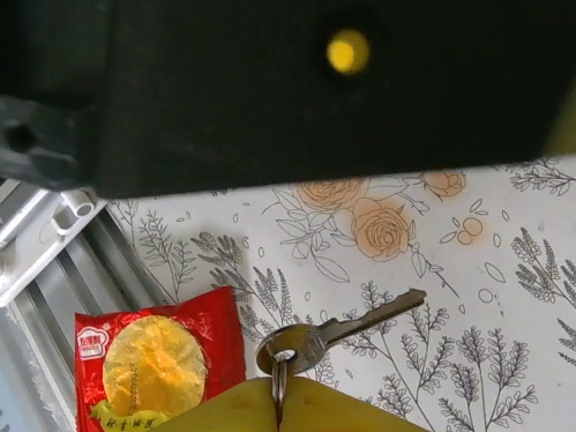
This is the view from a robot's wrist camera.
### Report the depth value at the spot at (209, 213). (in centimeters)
Approx. 25.4 cm.

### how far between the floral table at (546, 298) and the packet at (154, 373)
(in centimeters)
Approx. 18.7 cm.

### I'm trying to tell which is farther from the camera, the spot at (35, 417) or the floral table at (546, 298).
The spot at (35, 417).

